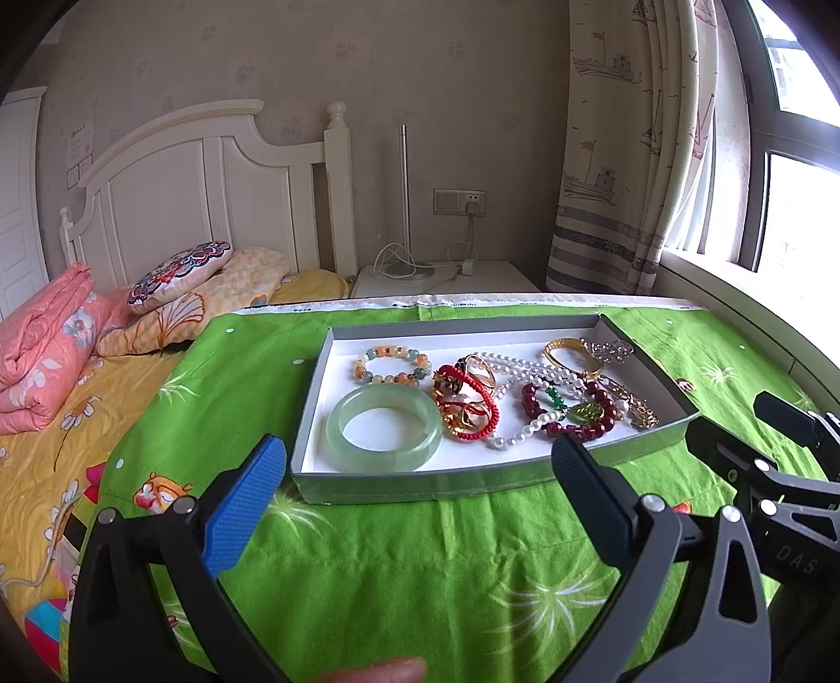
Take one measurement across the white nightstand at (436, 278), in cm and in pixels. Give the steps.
Physical span ≈ 51.1 cm
Edge pixels: (356, 281), (524, 276)
Span in pixels = sqrt((524 - 356)^2 + (281 - 276)^2) = 168 px
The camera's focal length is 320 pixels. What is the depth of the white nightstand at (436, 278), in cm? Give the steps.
Distance from the camera = focal length * physical span / span in pixels = 320 * 51.1 / 168 = 97.3 cm
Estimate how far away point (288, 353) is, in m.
0.32
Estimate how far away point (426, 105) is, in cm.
81.3
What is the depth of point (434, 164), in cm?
92.0
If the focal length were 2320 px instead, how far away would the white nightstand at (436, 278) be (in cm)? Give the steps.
Distance from the camera = focal length * physical span / span in pixels = 2320 * 51.1 / 168 = 705.7 cm
